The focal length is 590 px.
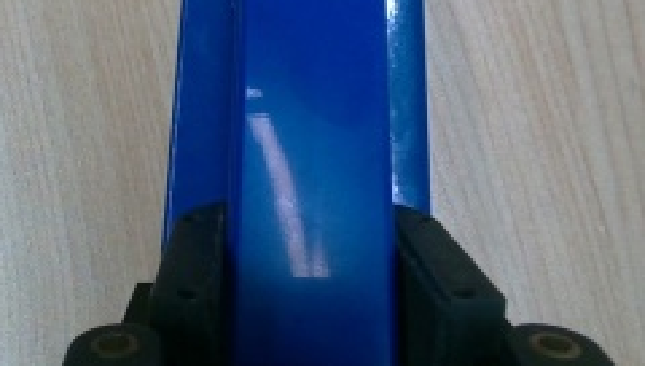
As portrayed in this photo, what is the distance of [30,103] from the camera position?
0.415ft

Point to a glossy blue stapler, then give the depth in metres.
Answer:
(307,160), 0.085 metres

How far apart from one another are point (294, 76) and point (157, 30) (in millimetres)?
57

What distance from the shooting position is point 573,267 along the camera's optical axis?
13.5 centimetres

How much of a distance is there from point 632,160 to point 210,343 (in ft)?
0.355

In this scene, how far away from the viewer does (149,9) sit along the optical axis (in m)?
0.130

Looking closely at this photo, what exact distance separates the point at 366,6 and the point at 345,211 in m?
0.032

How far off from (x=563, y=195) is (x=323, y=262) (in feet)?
0.250

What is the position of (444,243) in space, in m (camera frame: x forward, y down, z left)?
(0.087, 0.009, -0.017)

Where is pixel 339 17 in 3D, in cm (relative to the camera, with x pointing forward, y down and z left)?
(9.0, -2.5, -0.2)

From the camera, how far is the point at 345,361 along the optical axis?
0.078m

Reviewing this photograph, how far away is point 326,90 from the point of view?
0.087 meters

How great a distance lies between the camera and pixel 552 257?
135mm

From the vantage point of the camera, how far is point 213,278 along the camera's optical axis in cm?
7.6

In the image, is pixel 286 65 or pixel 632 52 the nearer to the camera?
pixel 286 65

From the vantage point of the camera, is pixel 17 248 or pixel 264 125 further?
pixel 17 248

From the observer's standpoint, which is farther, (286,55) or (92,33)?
(92,33)

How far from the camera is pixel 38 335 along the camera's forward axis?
12.5 centimetres
